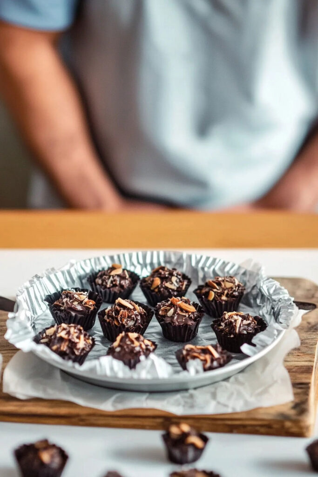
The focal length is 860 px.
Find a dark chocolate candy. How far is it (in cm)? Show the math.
Location: (67, 341)
Edges: (39, 333), (91, 348)
Apparent size = √((91 − 39)² + (348 − 333)²) = 54 px
Real size ≈ 3.7 cm
Distance = focal length × real size ÷ apparent size = 860 × 3.7 ÷ 54 = 58.9 cm
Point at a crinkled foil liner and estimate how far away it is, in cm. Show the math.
Location: (165, 356)
Edges: (7, 320), (291, 303)
Apparent size = √((291 − 7)² + (320 − 303)²) = 285 px
Real size ≈ 21.6 cm
Distance = focal length × real size ÷ apparent size = 860 × 21.6 ÷ 285 = 65.2 cm
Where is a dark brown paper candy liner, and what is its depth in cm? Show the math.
Location: (62, 354)
Edges: (34, 337), (85, 357)
Apparent size = √((85 − 34)² + (357 − 337)²) = 55 px
Real size ≈ 3.8 cm
Distance = focal length × real size ÷ apparent size = 860 × 3.8 ÷ 55 = 59.4 cm
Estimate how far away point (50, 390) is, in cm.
56.5
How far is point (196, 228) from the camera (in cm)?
88.0
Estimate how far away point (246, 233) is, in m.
0.864
